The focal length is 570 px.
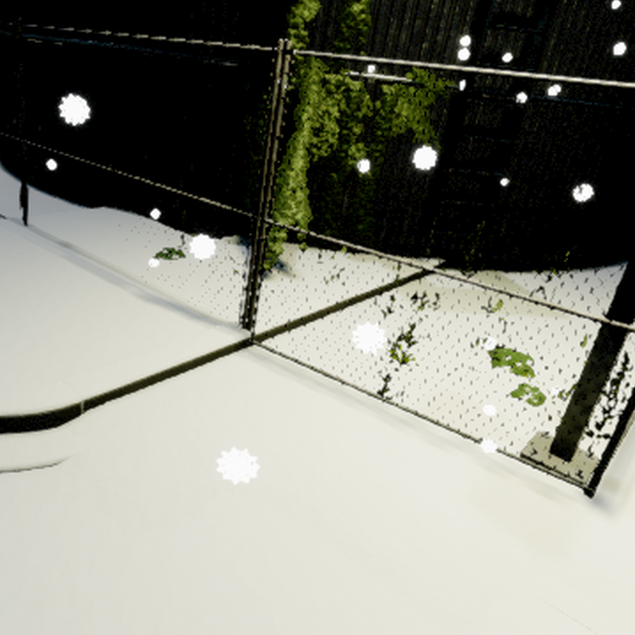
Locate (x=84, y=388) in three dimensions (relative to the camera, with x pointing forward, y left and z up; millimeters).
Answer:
(4686, 2058, -625)

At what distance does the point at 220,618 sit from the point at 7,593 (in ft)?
4.20

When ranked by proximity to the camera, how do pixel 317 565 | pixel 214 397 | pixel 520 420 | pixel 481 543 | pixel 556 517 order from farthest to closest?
pixel 520 420 > pixel 214 397 > pixel 556 517 > pixel 481 543 > pixel 317 565

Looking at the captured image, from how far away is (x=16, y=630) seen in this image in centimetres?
294

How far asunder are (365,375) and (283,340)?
1069mm

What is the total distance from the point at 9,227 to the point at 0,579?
264 inches

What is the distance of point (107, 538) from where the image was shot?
365 cm

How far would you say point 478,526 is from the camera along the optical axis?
14.6 feet

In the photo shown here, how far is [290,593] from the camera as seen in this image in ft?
11.8

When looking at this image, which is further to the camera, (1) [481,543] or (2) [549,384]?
(2) [549,384]

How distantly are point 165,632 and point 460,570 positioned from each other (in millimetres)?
2027

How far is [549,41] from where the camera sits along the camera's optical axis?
939cm

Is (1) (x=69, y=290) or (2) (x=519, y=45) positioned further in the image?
(2) (x=519, y=45)

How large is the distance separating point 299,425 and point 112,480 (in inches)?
69.1

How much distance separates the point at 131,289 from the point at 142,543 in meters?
3.97

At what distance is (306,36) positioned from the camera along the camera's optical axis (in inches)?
337

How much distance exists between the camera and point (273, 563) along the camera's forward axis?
149 inches

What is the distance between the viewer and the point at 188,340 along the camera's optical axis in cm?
586

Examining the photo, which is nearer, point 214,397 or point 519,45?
point 214,397

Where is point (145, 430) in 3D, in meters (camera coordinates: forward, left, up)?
(4.60, 1.47, -0.96)

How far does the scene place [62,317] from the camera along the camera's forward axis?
5888mm

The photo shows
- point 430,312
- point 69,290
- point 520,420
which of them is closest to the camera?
point 520,420

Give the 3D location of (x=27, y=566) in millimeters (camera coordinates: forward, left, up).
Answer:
(3308, 1835, -1578)
